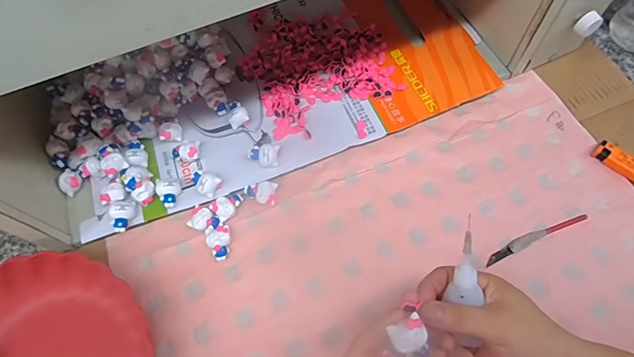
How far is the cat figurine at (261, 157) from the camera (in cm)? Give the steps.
Opposite edges: (247, 155), (278, 155)
Real size across the view ≈ 3.5 cm
Size in the image = 278 − 247 = 31 px
Focal length ≈ 380 px
Depth = focal length × real size ÷ size in the image = 380 × 3.5 ÷ 31 = 42.9 cm
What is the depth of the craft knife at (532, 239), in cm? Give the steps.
Opposite edges: (487, 263), (586, 214)
Real size across the view ≈ 11.7 cm
Size in the image = √((586 − 487)² + (263 − 214)²) = 110 px
Depth = focal length × real size ÷ size in the image = 380 × 11.7 ÷ 110 = 40.4 cm
